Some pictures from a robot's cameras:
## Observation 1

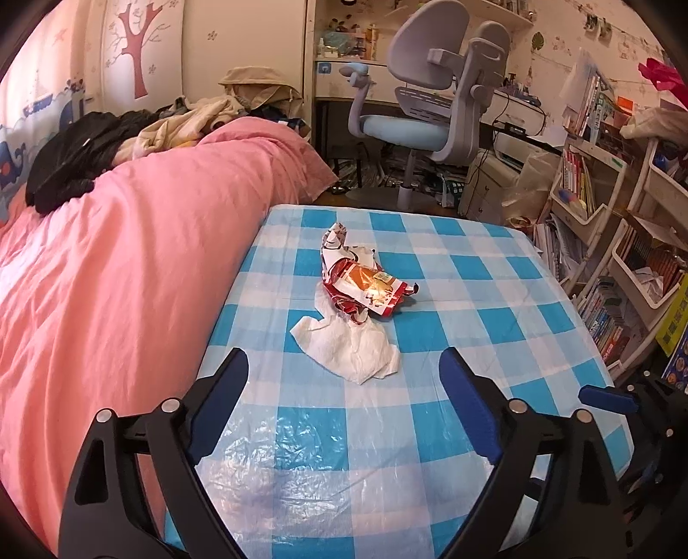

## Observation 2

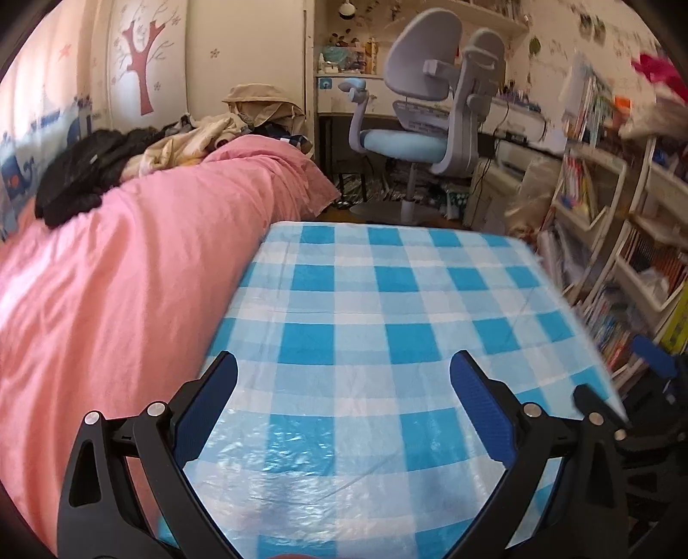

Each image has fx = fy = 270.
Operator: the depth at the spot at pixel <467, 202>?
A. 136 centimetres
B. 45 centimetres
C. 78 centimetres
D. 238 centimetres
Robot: A
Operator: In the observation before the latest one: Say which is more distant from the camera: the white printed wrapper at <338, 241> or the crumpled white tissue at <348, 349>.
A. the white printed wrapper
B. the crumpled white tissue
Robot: A
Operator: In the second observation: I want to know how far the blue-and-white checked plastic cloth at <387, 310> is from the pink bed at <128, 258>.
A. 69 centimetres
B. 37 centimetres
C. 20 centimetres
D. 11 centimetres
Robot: B
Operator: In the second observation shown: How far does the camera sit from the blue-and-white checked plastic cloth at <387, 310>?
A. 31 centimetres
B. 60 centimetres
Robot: A
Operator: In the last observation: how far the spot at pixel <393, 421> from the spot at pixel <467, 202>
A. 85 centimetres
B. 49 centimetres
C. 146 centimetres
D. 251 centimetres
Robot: C
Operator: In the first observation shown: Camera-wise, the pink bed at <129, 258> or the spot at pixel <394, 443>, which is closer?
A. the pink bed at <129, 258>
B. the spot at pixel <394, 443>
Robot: B
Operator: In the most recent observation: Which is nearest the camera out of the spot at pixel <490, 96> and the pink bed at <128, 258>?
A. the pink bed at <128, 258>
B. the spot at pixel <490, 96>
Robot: A
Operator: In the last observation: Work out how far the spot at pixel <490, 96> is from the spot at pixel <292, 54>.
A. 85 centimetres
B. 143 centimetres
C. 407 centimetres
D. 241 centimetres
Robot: A
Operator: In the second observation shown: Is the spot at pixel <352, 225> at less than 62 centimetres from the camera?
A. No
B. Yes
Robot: B
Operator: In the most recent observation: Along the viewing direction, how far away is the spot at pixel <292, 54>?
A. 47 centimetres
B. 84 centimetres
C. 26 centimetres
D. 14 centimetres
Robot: B
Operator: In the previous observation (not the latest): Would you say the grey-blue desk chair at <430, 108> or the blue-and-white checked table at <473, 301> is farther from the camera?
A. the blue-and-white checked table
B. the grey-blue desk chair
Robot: B
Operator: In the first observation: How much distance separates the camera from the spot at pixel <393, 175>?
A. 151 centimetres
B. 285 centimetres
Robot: A
